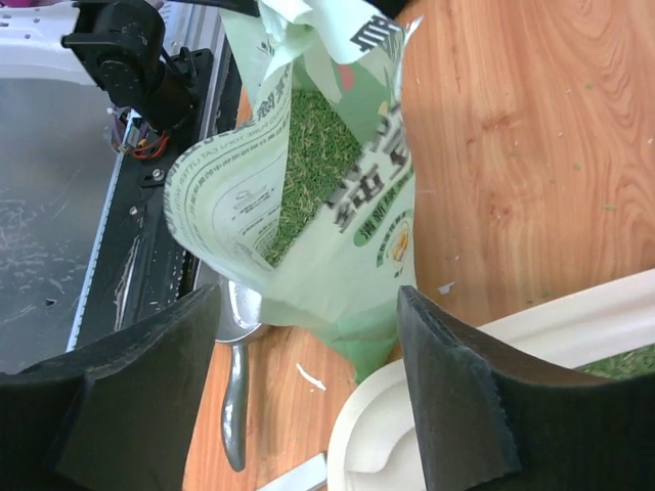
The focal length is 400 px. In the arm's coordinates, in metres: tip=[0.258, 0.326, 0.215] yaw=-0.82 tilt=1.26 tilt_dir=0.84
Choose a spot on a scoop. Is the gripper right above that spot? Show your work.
Scoop: at (242, 309)
Going straight down, the gripper lands at: (379, 355)
Error right in the image ~ -0.128 m
Error up in the image ~ 0.045 m
Image right, in the arm's axes = (cos(yaw), sin(yaw)) = (cos(-0.82), sin(-0.82)) = (0.682, -0.731)
Image up, in the arm's axes = (-sin(yaw), cos(yaw)) = (0.731, 0.682)
Move = error right * image right + error up * image up = -0.128 * (0.682, -0.731) + 0.045 * (0.731, 0.682) = (-0.054, 0.124) m
Target = tip + move = (0.258, 0.326) + (-0.054, 0.124) = (0.204, 0.450) m
Length of the move = sqrt((-0.054)**2 + 0.124**2) = 0.135 m
Lined up (within 0.02 m)? 0.135 >= 0.02, so no
